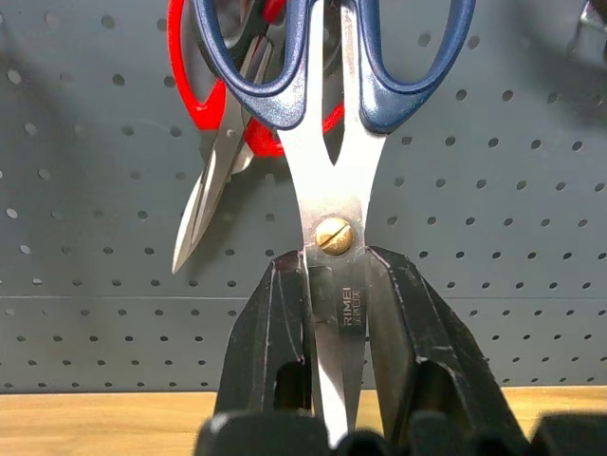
Let me know the depth of the blue-handled scissors located at 334,195.
Options: 5 centimetres | 10 centimetres
-> 10 centimetres
Could you figure out which of the spot at 211,183 and the spot at 113,265 is farther away?
Options: the spot at 211,183 | the spot at 113,265
-> the spot at 113,265
what depth is the spot at 67,380 at
Options: 51 centimetres | 29 centimetres | 16 centimetres
-> 29 centimetres
Quick one: the spot at 353,350 or the spot at 203,310, which is farther out from the camera?
Options: the spot at 203,310 | the spot at 353,350
-> the spot at 203,310
quick q: the spot at 163,170 under 10 centimetres from the cam?
Options: No | Yes
-> No
What is the direct line distance between the spot at 353,350 and the blue-handled scissors located at 334,195?
Options: 9 centimetres | 2 centimetres | 1 centimetre | 4 centimetres
-> 4 centimetres
How far back from the lens is the spot at 185,115?
Options: 18 centimetres | 39 centimetres
-> 18 centimetres
Taking depth into account, what's the distance between the spot at 185,115 and the spot at 113,265?
Options: 8 centimetres | 11 centimetres | 15 centimetres
-> 11 centimetres
